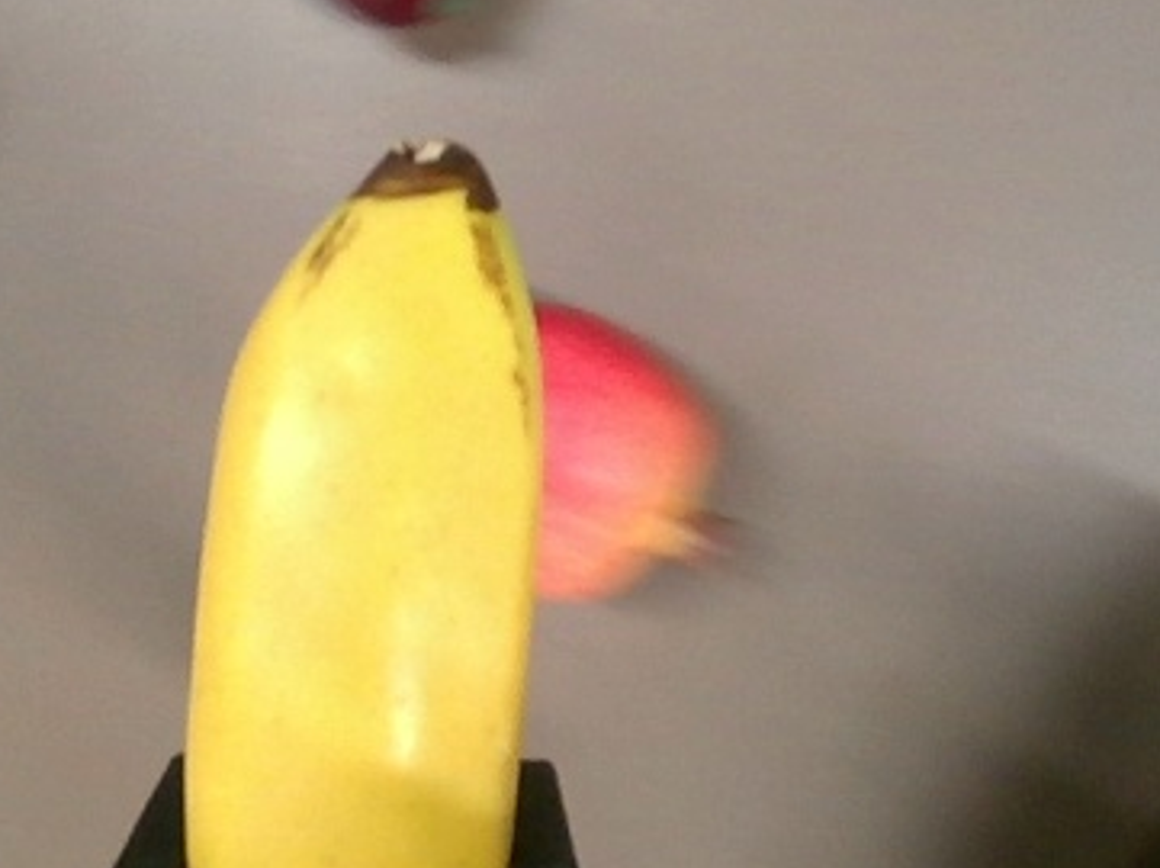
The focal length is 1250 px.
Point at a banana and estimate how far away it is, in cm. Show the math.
Location: (374, 512)
Edges: (196, 639), (523, 662)
Size in the image = √((523 - 196)² + (662 - 639)²) = 328 px
Real size ≈ 3.4 cm
Depth = focal length × real size / size in the image = 1250 × 3.4 / 328 = 13.0 cm
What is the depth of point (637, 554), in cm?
31.3
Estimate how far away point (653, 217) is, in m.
0.358
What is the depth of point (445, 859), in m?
0.127
